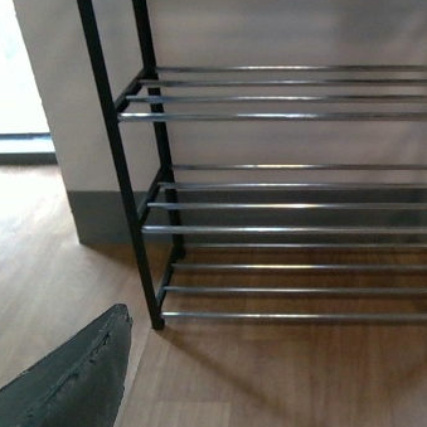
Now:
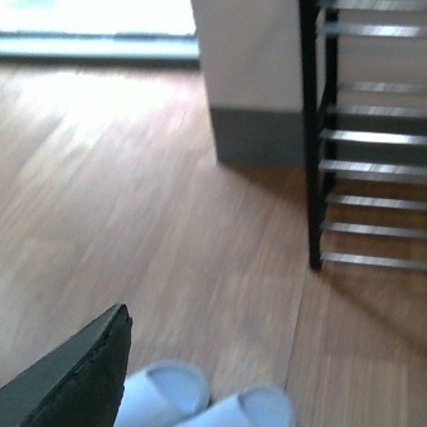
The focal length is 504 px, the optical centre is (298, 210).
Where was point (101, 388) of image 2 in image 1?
on the gripper
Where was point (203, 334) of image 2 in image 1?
out of view
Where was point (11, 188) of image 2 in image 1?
out of view
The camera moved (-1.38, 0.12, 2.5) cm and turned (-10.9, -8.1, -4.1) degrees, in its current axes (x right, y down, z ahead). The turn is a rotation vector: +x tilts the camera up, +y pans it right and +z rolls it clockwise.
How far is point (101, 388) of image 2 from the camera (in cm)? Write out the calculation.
Match in image 1: it moves with the camera, so can't triangulate
Estimated depth ~ 8.5 cm
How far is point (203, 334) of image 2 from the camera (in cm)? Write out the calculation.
Match in image 1: out of view, so can't triangulate
Estimated depth ~ 64.2 cm
